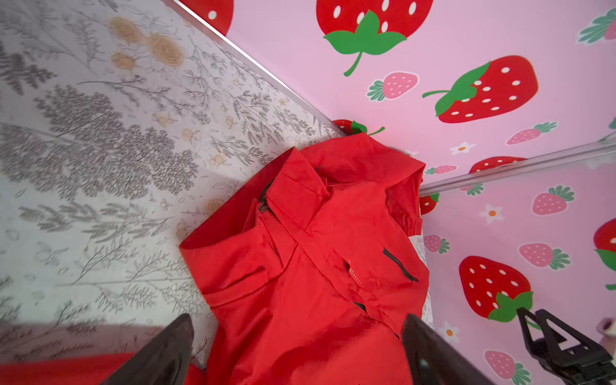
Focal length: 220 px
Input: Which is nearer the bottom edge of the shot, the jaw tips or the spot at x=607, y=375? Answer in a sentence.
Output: The spot at x=607, y=375 is nearer the bottom of the shot than the jaw tips.
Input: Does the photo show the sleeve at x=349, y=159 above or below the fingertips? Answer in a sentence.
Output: In the photo, the sleeve at x=349, y=159 is above the fingertips.
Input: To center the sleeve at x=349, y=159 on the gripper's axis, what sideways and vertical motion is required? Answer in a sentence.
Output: The sideways and vertical offset from the gripper's axis to the sleeve at x=349, y=159 is 0.101 m to the right and 0.052 m down.
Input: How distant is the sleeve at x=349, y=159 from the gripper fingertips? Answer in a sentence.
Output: From the end effector fingertips to the sleeve at x=349, y=159 it is 0.396 m.
